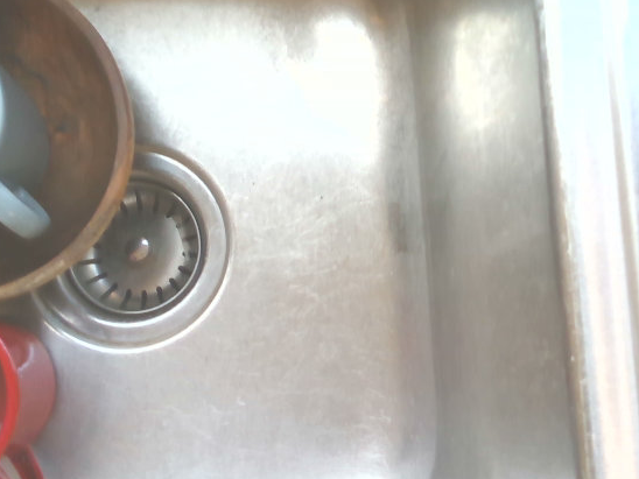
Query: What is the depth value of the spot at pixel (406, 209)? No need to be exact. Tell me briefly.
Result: Roughly 399 mm.
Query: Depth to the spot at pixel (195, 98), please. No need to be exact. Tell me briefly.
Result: The spot at pixel (195, 98) sits about 404 mm away.
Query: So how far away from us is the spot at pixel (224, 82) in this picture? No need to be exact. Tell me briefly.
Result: The spot at pixel (224, 82) sits about 405 mm away.
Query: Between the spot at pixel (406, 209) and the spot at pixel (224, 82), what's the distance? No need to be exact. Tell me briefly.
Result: About 127 mm, straight-line.
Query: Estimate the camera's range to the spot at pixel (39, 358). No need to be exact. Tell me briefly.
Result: That's 367 mm.
